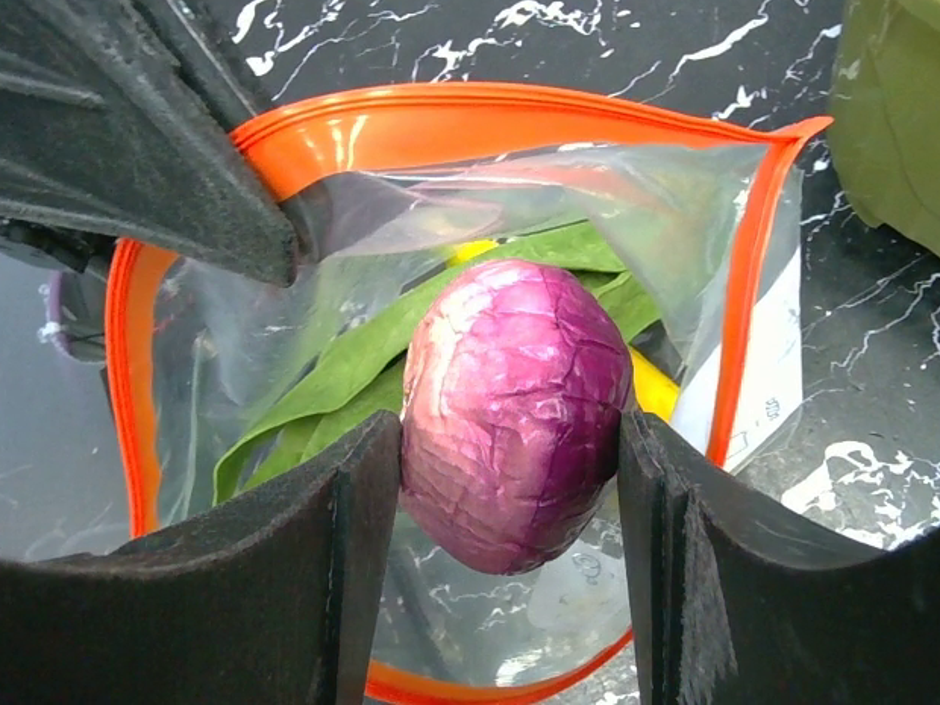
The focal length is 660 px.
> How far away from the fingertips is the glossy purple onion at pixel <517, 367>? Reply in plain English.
From the end effector fingertips to the glossy purple onion at pixel <517, 367> it is 2.4 centimetres.
